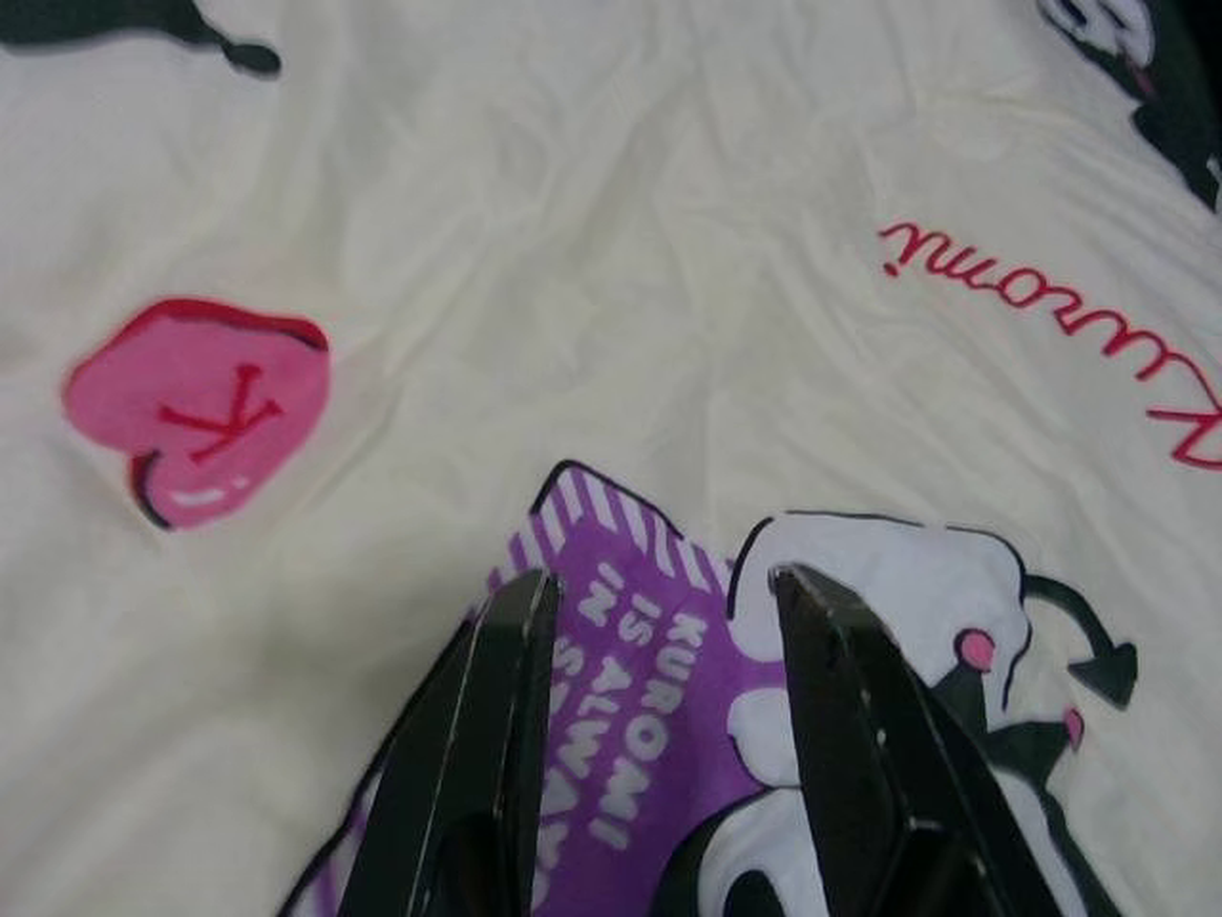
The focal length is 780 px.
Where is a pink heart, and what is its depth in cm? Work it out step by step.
Location: (191, 405)
Opposite edges: (127, 464), (295, 319)
Span in pixels = √((295 − 127)² + (464 − 319)²) = 222 px
True span ≈ 5.2 cm
Distance from the camera = focal length × true span ÷ span in pixels = 780 × 5.2 ÷ 222 = 18.3 cm
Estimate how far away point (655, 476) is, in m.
0.189
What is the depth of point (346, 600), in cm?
16.1
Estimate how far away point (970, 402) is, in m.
0.233
